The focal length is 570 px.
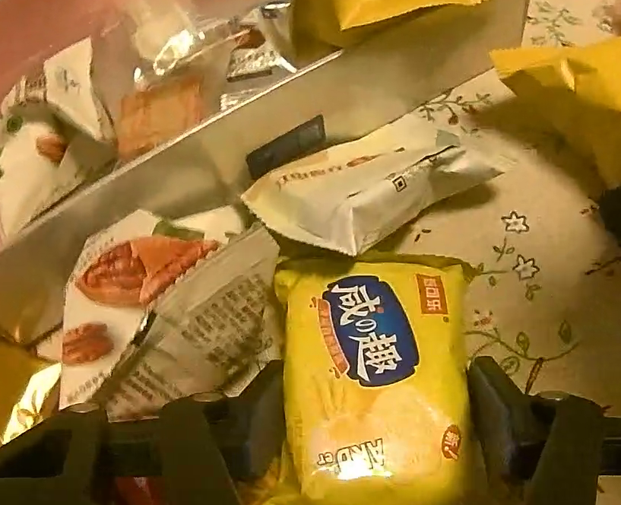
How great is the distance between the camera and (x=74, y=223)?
0.173m

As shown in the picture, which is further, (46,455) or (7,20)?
(7,20)

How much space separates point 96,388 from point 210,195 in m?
0.083

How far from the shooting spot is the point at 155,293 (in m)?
0.145

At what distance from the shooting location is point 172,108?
216mm

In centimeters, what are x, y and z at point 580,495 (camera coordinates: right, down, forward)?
(3.5, 3.3, 6.6)

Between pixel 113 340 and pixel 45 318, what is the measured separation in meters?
0.067

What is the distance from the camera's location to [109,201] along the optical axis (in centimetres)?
17.5

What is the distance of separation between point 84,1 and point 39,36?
3.4 cm

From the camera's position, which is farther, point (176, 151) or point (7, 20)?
point (7, 20)

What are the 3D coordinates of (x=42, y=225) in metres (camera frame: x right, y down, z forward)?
(-0.085, -0.008, 0.165)

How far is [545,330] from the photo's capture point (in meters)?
0.168

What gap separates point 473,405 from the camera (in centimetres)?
12.9

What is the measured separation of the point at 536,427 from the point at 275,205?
3.98 inches

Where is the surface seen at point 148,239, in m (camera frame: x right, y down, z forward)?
(-0.045, -0.003, 0.152)

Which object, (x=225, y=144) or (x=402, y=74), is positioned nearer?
(x=225, y=144)

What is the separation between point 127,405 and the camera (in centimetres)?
14.8

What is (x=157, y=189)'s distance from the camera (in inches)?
7.23

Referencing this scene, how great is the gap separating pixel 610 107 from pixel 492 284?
0.072 metres

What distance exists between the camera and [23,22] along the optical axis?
0.941ft

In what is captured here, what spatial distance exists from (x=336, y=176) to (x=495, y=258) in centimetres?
6.1

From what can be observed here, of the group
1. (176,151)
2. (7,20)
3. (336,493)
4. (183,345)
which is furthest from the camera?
(7,20)

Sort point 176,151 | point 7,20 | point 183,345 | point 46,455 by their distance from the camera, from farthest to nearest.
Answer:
1. point 7,20
2. point 176,151
3. point 183,345
4. point 46,455
